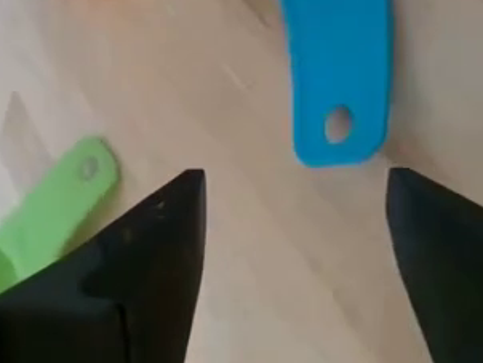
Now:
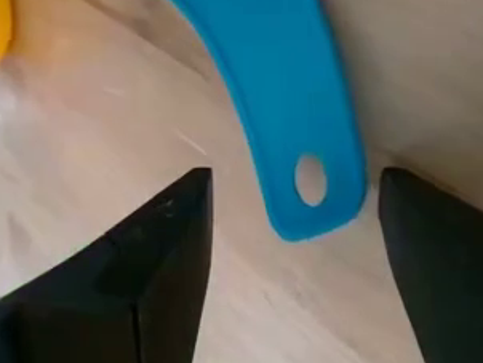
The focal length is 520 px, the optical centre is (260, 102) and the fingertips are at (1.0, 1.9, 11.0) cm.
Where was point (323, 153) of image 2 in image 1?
[355, 108]
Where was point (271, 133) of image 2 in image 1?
[314, 82]
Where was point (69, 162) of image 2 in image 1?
[102, 63]
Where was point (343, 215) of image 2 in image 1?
[357, 155]
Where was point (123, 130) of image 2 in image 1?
[170, 49]
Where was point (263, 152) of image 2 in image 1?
[302, 95]
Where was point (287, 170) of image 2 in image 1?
[319, 113]
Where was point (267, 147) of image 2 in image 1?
[307, 92]
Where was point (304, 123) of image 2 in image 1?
[346, 82]
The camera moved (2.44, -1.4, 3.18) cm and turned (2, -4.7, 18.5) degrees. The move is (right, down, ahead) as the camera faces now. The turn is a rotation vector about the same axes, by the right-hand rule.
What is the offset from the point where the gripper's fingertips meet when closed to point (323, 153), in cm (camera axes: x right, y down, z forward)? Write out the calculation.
Same point in image 1: (355, 108)
Lens distortion: small
With the camera's turn undone = (355, 108) rotated by (-2, 4.7, -18.5) degrees = (399, 88)
Parallax in x = 399 - 323 = 76 px
Pixels from centre = 399 - 260 = 139 px
Depth = (focal length * move right - pixels from centre * move ahead) / parallax = (520 * 2.44 - 139 * 3.18) / 76 = (1268.8 - 442.02) / 76 = 826.78 / 76 = 10.9 cm
Right of the camera = (x - centre x) * depth / focal length = (323 - 260) * 10.9 / 520 = 1.3 cm
Down from the camera = (y - centre y) * depth / focal length = (153 - 102) * 10.9 / 520 = 1.1 cm
Offset = (right, down, depth) - fingertips = (1.3, 1.1, 10.9) - (1.0, 1.9, 11.0) = (0.3, -0.8, -0.1) cm
Is that point where the fingertips would close? yes
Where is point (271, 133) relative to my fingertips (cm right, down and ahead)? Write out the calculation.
Same point in image 1: (314, 82)
Lens distortion: small
With the camera's turn undone = (314, 82) rotated by (-2, 4.7, -18.5) degrees = (350, 77)
Parallax in x = 350 - 271 = 79 px
Pixels from centre = 350 - 260 = 90 px
Depth = (focal length * move right - pixels from centre * move ahead) / parallax = (520 * 2.44 - 90 * 3.18) / 79 = (1268.8 - 286.2) / 79 = 982.6 / 79 = 12.4 cm
Right of the camera = (x - centre x) * depth / focal length = (271 - 260) * 12.4 / 520 = 0.3 cm
Down from the camera = (y - centre y) * depth / focal length = (133 - 102) * 12.4 / 520 = 0.7 cm
Offset = (right, down, depth) - fingertips = (0.3, 0.7, 12.4) - (1.0, 1.9, 11.0) = (-0.7, -1.2, 1.4) cm
Is that point where the fingertips would close? no
